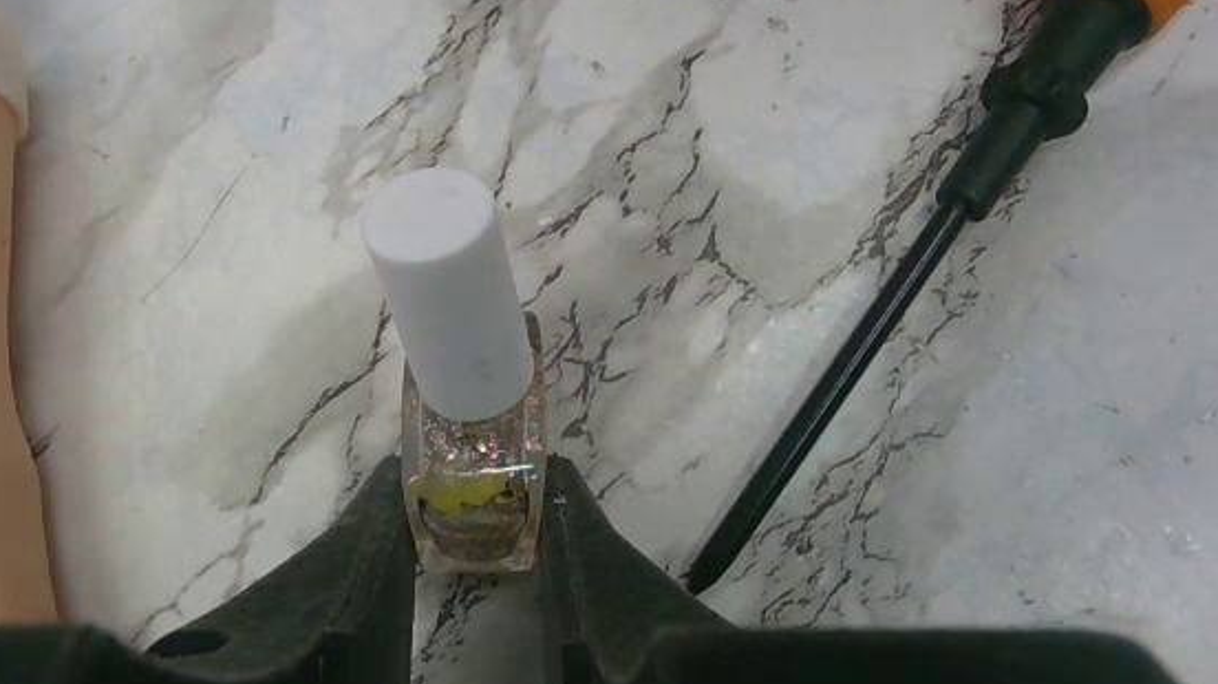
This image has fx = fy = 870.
To get to the small nail polish bottle, what vertical direction in the photo does the white cap at (431, 230) need to move in?
down
For grasp planning: is the width of the white cap at (431, 230) more than 30 millimetres?
no
